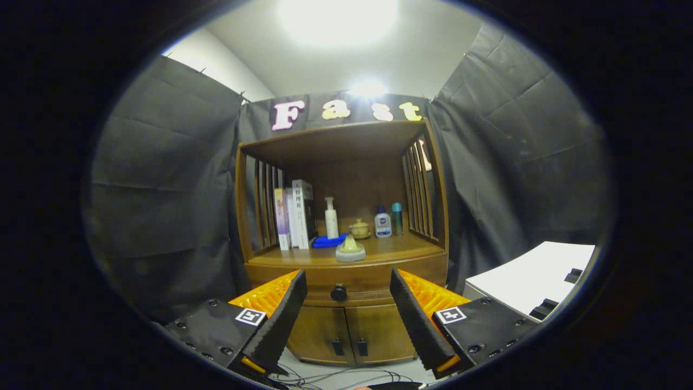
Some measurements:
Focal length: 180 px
1. From the surface at (268, 199), how far is the surface at (465, 180) (cm)? No need to be exact. Don't use digits.
One hundred nineteen centimetres
2. Find the distance between the surface at (465, 180) and the camera. In cm, please. No need to be exact. Don't use digits.
One hundred three centimetres
3. How far is the surface at (400, 298) from where the picture was taken (cm)? No need to be exact. Don't use digits.
Eleven centimetres
4. Find the depth of the surface at (368, 98). In cm, please. No need to be exact. Don't use digits.
One hundred forty-one centimetres
5. What's the range from the camera to the surface at (268, 199) (cm)? No need to be exact. Don't use digits.
Sixty-one centimetres
6. Tell me the distance from the viewpoint to the surface at (459, 111). In cm, please. No need to be exact. Don't use digits.
One hundred five centimetres
7. Can you tell how far the surface at (410, 156) is from the camera (cm)? No need to be exact. Don't use digits.
Sixty-one centimetres
